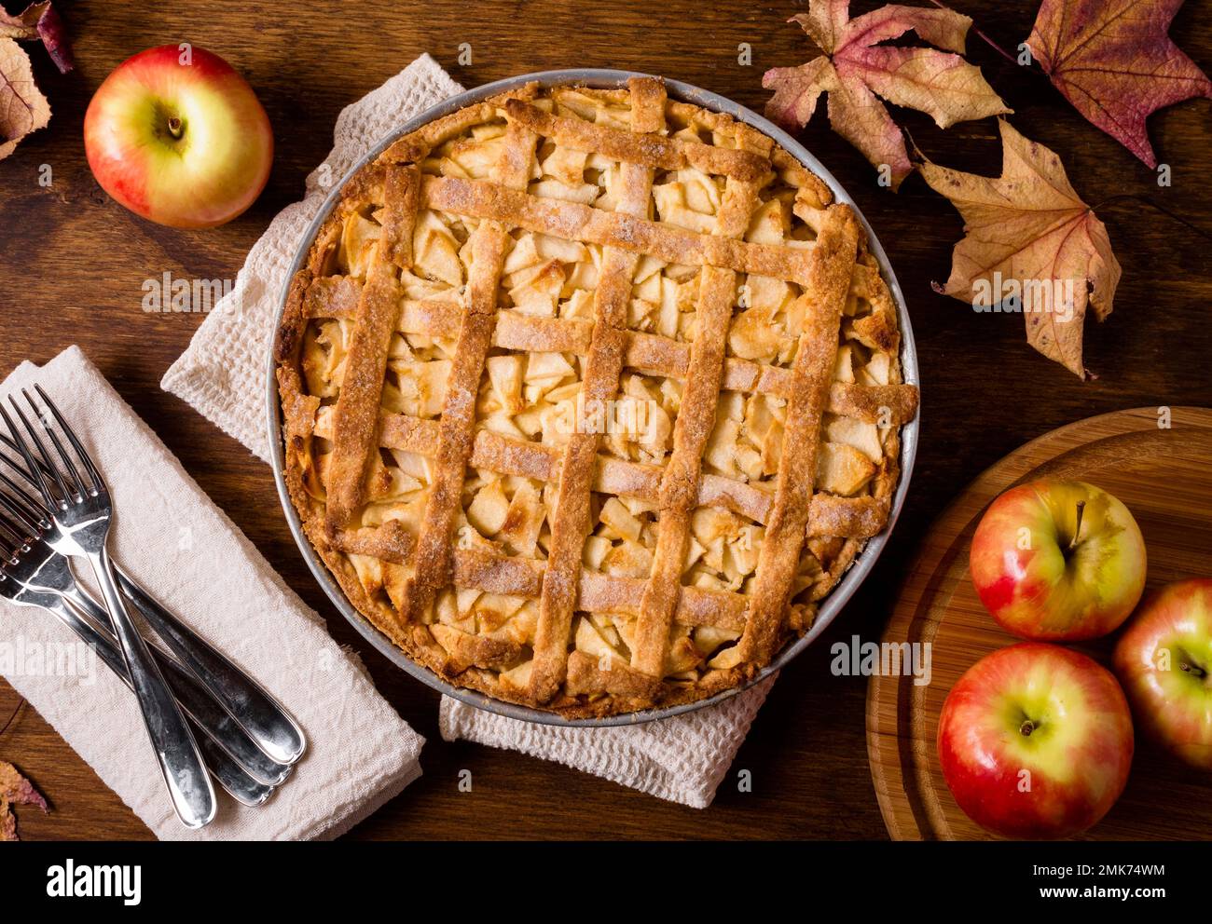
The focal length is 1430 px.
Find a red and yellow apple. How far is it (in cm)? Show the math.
Location: (1035, 741)
Edge pixels: (1030, 835), (1040, 645)
Size in pixels = √((1040 - 1030)² + (835 - 645)²) = 190 px
Real size ≈ 7.2 cm
Distance from the camera = focal length × real size / size in pixels = 1430 × 7.2 / 190 = 54.2 cm
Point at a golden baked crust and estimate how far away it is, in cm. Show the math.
Location: (592, 398)
Edge pixels: (403, 141), (776, 649)
Size in pixels = √((776 - 403)² + (649 - 141)²) = 630 px
Real size ≈ 24.1 cm
Distance from the camera = focal length × real size / size in pixels = 1430 × 24.1 / 630 = 54.7 cm
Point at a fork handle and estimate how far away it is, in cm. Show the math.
Location: (158, 709)
Edge pixels: (96, 553), (202, 825)
Size in pixels = √((202 - 96)² + (825 - 553)²) = 292 px
Real size ≈ 11.8 cm
Distance from the camera = focal length × real size / size in pixels = 1430 × 11.8 / 292 = 57.8 cm
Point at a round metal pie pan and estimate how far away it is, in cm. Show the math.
Location: (828, 601)
Edge pixels: (455, 698), (746, 112)
Size in pixels = √((746 - 455)² + (698 - 112)²) = 654 px
Real size ≈ 25.3 cm
Distance from the camera = focal length × real size / size in pixels = 1430 × 25.3 / 654 = 55.3 cm
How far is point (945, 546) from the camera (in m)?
0.594
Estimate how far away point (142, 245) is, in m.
0.615
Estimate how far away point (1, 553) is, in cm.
58.3
